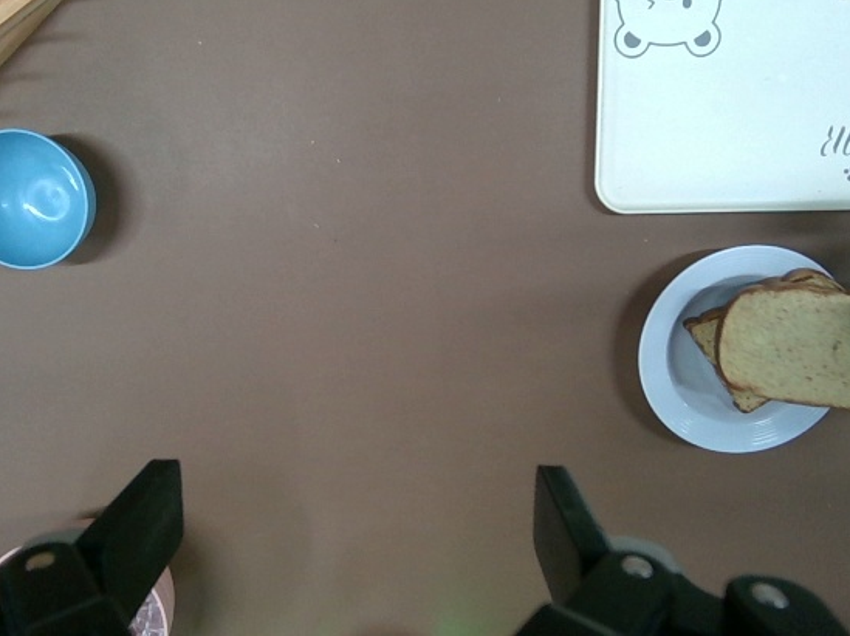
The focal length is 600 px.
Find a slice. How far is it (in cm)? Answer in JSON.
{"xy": [801, 345], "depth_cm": 53.7}
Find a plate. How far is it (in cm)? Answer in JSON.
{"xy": [688, 395], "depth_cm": 63.0}
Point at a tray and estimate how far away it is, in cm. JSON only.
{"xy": [742, 93], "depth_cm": 59.8}
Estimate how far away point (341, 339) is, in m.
0.647
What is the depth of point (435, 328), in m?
0.643
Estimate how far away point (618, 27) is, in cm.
58.9
